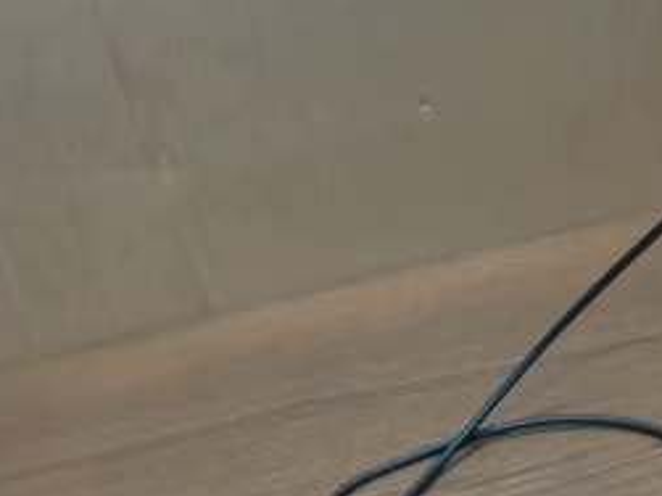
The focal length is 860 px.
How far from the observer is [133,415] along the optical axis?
556mm

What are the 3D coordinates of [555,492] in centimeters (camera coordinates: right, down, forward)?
(10.0, 10.9, 37.0)

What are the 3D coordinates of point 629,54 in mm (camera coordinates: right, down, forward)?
(203, -131, 573)

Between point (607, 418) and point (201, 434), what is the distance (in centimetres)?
23.7

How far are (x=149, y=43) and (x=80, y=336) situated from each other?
0.236 meters

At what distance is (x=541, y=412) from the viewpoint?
42.6cm

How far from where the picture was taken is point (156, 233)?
647 mm

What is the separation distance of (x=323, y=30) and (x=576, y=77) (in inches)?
6.89

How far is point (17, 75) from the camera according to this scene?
0.613 metres

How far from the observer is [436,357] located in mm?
507

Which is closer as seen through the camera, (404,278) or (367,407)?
(367,407)

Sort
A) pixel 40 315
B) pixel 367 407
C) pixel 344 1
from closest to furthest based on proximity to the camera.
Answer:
pixel 367 407 < pixel 344 1 < pixel 40 315

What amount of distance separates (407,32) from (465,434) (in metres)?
0.288

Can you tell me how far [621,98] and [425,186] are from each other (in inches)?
5.82

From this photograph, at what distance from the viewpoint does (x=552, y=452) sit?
0.395 meters

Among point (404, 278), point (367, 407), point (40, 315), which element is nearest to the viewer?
point (367, 407)

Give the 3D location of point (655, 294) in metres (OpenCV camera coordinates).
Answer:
(0.193, 0.027, 0.495)

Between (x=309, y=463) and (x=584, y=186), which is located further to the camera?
(x=584, y=186)

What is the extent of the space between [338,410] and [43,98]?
1.024 feet

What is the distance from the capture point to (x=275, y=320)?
62.2 centimetres

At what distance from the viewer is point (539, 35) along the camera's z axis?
0.574 meters

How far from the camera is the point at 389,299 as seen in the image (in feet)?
1.963

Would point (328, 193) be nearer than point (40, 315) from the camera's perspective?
Yes
